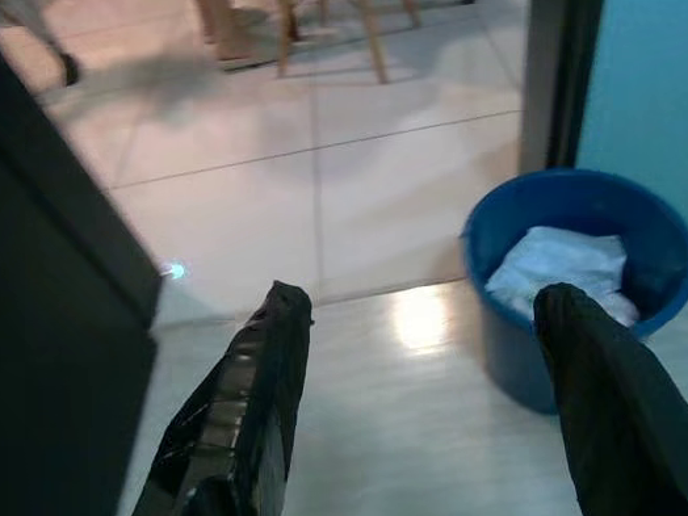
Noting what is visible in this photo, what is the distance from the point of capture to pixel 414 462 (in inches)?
31.78

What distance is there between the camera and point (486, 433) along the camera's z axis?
2.673 ft

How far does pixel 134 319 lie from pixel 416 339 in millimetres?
507

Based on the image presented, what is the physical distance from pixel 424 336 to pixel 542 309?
2.774ft

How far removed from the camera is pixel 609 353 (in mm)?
77

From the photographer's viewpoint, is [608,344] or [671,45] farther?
[671,45]

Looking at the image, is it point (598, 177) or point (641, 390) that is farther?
point (598, 177)

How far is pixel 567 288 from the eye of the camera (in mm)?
99

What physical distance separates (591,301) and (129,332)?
964mm

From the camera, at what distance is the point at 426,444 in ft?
2.69

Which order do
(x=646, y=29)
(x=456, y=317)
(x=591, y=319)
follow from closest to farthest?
1. (x=591, y=319)
2. (x=646, y=29)
3. (x=456, y=317)

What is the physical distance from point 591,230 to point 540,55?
282 mm

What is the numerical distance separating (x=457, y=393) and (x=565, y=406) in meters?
0.81

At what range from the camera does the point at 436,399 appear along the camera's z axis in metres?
0.86

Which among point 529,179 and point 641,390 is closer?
point 641,390

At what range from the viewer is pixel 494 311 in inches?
25.51

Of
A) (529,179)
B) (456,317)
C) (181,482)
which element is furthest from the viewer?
(456,317)

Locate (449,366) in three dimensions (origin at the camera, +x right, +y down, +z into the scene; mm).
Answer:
(177, 182, 889)

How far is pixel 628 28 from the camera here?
0.63 m

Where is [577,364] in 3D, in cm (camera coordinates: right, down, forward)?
(3.8, 1.7, 8.6)

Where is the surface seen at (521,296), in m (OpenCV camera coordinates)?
(0.267, 0.057, 0.794)

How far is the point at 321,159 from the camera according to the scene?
132.9 cm

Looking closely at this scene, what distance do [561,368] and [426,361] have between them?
2.717 ft
